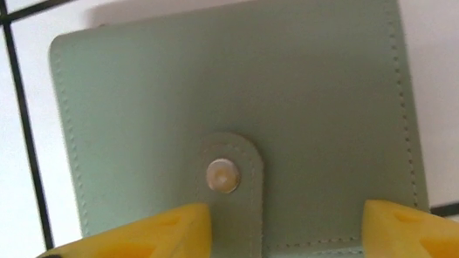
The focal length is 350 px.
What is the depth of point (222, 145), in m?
0.097
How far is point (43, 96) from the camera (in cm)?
12.7
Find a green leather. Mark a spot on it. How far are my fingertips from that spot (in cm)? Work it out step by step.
Where the fingertips would meet: pixel (286, 219), depth: about 9.3 cm
Green leather: pixel (301, 73), depth: about 9.7 cm
Forward = object depth - fingertip depth = 9.7 - 9.3 = 0.4 cm
Right of the fingertips: about 0.4 cm
Down from the fingertips: about -4.0 cm
Total distance = sqrt(forward^2 + right^2 + down^2) = sqrt(0.4^2 + 0.4^2 + (-4.0)^2) = 4.0 cm
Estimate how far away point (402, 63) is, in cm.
9.6
